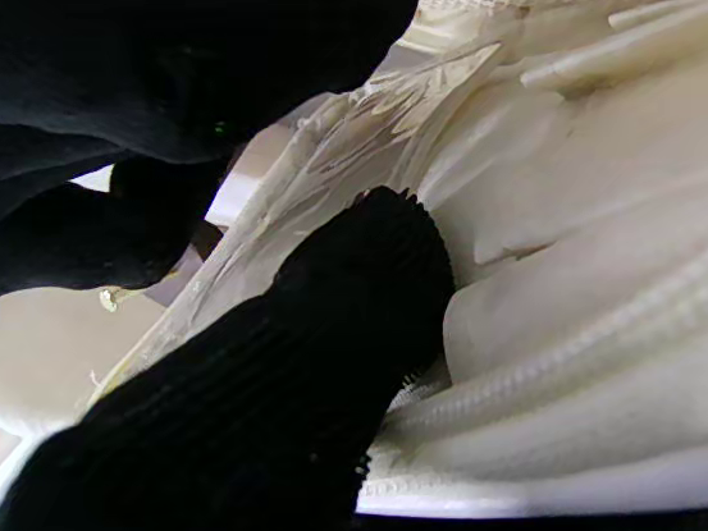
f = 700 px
Q1. Is pixel (x=570, y=490) set back farther from the camera than pixel (x=49, y=219)? True or false?
A1. False.

Q2. Which one is closer up, pixel (x=51, y=380) or pixel (x=163, y=62)?
A2. pixel (x=163, y=62)

Q3. Pixel (x=599, y=504) is how far from pixel (x=9, y=21)? Measure in centimetres.
A3. 8.4

Q4. Kindly provide the distance between pixel (x=163, y=62) and pixel (x=570, y=490). Measure in centimetres.
A4. 6.9

